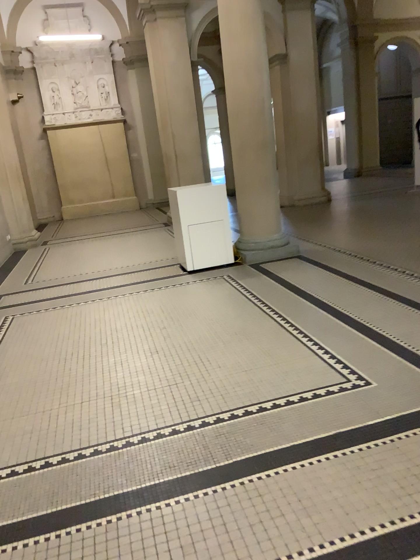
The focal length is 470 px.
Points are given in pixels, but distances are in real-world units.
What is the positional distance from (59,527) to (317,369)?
1657 millimetres

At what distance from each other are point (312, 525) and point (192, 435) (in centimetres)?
81

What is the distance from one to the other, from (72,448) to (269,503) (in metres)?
1.08

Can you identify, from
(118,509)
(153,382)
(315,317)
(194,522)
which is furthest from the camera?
(315,317)

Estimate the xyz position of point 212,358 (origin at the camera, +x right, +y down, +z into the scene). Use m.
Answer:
(0.01, 0.55, 3.20)

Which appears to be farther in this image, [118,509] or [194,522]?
[118,509]

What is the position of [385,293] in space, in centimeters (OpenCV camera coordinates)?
(150, 13, 403)

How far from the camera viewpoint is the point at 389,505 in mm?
1737

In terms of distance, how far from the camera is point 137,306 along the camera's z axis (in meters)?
4.62

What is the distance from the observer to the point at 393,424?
221cm

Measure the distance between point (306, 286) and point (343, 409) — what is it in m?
2.18

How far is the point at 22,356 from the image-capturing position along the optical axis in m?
3.67

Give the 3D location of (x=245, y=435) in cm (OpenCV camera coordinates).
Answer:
(17, 77, 230)

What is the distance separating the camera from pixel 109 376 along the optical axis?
313 centimetres

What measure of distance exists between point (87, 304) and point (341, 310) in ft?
8.62

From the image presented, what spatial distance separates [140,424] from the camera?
2510mm

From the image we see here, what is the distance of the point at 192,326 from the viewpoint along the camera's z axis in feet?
12.7

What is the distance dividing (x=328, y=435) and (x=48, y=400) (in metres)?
1.72

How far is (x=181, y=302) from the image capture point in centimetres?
456

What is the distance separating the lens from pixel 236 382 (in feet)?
9.28

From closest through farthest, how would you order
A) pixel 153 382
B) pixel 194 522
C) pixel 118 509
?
pixel 194 522 → pixel 118 509 → pixel 153 382

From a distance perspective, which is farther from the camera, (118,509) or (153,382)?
(153,382)
